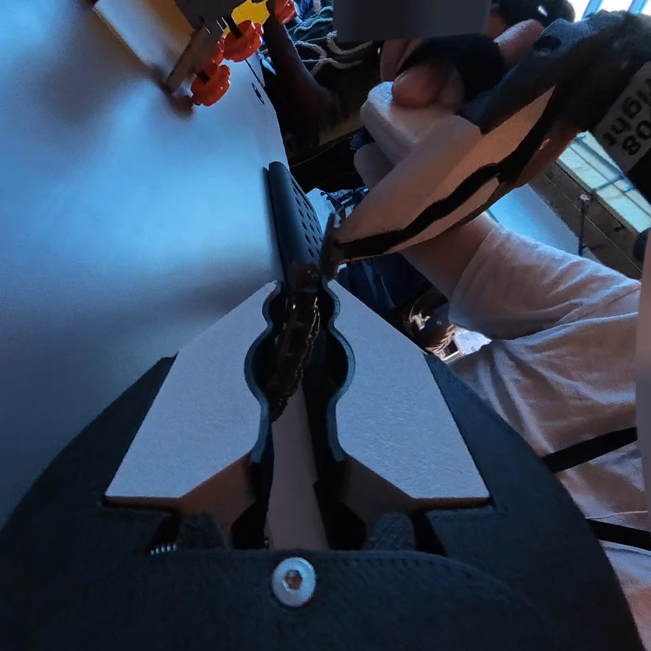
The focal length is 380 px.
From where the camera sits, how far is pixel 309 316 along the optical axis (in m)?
0.143

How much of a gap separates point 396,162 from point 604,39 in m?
0.088

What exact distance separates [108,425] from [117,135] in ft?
0.579

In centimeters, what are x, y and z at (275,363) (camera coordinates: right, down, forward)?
(-1.9, 1.4, 14.2)

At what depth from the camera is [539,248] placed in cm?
43.3

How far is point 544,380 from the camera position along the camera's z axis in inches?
15.01

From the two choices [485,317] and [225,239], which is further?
[485,317]

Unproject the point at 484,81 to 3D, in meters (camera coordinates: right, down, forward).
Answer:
(0.061, -0.096, 0.149)

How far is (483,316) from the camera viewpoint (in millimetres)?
446

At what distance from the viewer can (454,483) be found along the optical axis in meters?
0.068

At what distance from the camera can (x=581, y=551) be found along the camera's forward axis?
0.060 meters

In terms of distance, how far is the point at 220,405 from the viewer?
0.081m

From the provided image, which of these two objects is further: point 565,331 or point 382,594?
point 565,331

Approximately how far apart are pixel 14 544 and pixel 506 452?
0.084 meters

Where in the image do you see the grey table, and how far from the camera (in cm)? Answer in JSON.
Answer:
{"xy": [49, 207], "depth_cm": 13.0}

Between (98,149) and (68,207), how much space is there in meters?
0.049

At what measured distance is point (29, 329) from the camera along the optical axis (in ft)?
0.348
